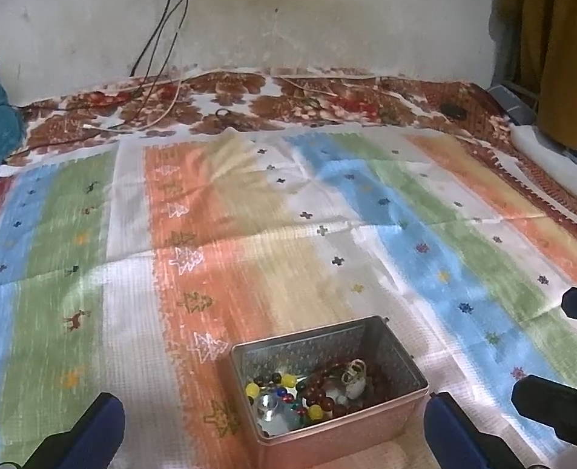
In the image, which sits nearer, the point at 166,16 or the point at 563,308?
the point at 563,308

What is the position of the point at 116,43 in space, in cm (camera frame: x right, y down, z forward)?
(-49.1, -58.6, 91.8)

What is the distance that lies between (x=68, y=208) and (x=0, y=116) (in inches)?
20.60

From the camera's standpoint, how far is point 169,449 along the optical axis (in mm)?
250

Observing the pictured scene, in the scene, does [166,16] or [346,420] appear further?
[166,16]

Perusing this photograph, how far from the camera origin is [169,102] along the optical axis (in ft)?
3.082

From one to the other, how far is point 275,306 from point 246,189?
10.53 inches

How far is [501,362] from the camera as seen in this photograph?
36.4cm

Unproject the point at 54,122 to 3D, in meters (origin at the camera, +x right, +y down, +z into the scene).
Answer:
(-0.609, -0.324, 0.818)

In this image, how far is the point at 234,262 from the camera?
468mm

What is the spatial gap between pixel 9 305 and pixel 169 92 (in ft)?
2.604

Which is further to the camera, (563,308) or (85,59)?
(85,59)

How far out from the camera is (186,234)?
1.671 ft

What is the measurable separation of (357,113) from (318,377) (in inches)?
33.96

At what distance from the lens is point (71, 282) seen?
393mm

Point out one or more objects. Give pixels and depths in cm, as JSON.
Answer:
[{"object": "striped cloth", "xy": [170, 233], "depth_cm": 50.8}, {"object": "metal tin", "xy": [330, 440], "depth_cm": 24.0}]

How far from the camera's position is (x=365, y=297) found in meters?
0.432

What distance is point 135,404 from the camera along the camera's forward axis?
0.281m
